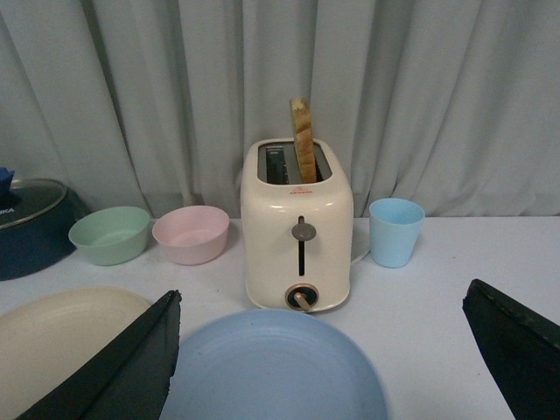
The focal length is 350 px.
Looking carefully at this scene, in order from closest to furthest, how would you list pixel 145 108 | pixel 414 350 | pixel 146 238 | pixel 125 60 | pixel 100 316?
pixel 414 350 < pixel 100 316 < pixel 125 60 < pixel 145 108 < pixel 146 238

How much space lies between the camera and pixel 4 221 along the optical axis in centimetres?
46.7

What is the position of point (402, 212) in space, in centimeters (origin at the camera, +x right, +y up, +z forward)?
(18.1, 0.3, 51.8)

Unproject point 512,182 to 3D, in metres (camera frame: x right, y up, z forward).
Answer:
(0.390, 0.054, 0.581)

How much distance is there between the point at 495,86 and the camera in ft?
1.628

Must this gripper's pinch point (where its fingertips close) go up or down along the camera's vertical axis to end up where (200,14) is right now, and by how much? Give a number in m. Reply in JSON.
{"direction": "up", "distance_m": 0.278}

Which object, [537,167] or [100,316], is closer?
[100,316]

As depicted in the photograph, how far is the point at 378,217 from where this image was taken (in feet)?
1.695

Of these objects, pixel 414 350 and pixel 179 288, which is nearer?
pixel 414 350

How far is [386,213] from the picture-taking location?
1.712ft

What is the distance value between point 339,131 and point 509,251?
327 mm

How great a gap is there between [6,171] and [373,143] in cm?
55.1

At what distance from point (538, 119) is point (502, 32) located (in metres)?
0.149

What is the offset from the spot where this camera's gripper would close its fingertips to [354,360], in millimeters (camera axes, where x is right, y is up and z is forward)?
(67, -125, 250)

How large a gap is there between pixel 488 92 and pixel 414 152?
130 millimetres

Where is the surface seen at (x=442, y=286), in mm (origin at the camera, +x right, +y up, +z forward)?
(222, -99, 475)

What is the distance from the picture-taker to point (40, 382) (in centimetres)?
35.3

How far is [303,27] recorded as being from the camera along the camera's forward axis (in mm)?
462

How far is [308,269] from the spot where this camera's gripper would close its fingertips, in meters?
0.288

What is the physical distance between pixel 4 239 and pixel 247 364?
14.75 inches

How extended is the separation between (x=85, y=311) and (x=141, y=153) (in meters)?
0.253

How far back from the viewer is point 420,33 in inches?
17.53

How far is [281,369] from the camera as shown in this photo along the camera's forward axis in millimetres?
361

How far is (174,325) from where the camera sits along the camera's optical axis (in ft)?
0.316

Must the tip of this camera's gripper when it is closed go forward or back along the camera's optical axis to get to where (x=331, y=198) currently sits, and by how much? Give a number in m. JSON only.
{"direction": "forward", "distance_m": 0.266}

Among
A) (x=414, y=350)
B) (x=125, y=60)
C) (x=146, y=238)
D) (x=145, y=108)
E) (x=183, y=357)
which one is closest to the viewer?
(x=183, y=357)
